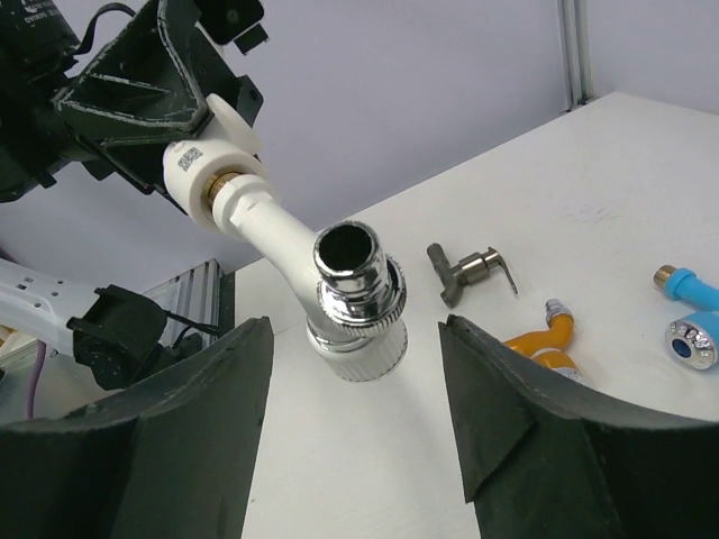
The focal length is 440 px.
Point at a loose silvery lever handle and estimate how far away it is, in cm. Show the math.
Location: (472, 270)
Endpoints: (438, 276), (505, 261)
Span in pixels = sqrt((505 - 438)^2 + (276 - 261)^2) = 69 px
Real span: about 7.4 cm
Distance = focal length * real span / span in pixels = 440 * 7.4 / 69 = 47.2 cm
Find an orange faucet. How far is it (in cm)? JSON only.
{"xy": [551, 341], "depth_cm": 37.0}
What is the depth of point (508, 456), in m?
0.085
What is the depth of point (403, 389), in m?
0.419
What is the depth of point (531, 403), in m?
0.076
